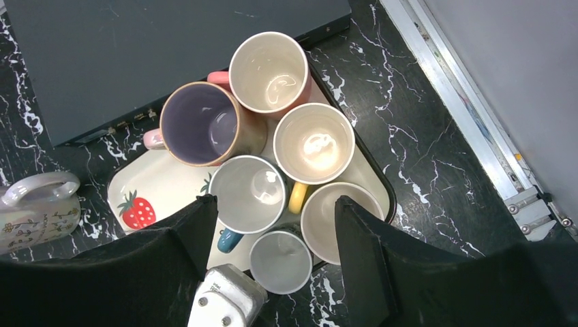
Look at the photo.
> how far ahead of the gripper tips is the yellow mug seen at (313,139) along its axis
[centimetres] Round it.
20 cm
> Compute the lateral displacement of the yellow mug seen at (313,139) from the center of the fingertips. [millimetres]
right by 42 mm
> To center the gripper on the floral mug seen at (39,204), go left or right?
left
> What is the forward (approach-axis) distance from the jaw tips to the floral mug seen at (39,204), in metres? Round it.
0.14 m
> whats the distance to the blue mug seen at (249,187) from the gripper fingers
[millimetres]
249 mm
